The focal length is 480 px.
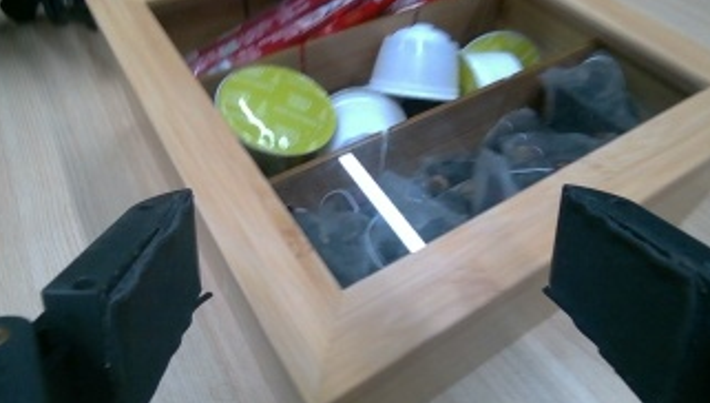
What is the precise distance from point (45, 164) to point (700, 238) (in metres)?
0.36

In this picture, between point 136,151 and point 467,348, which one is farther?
point 136,151

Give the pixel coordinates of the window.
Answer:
[388, 151]

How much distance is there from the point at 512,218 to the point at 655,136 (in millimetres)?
78

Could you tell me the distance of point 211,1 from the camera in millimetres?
257

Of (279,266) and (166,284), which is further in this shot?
(279,266)

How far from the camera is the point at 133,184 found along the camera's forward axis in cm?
26.5

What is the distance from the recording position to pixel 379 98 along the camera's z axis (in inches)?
9.07

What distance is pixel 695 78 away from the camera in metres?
0.22

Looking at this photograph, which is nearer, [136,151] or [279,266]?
[279,266]

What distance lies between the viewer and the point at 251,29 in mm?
263

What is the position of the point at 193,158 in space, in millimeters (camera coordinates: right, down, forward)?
(-60, -16, 175)

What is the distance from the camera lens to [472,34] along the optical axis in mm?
286

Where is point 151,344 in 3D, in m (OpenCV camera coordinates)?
(-0.031, 0.022, 0.073)

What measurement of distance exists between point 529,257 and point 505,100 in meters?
0.09

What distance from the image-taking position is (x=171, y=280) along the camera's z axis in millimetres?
80

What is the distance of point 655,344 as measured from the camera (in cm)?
7.3

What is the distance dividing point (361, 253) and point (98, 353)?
0.11m
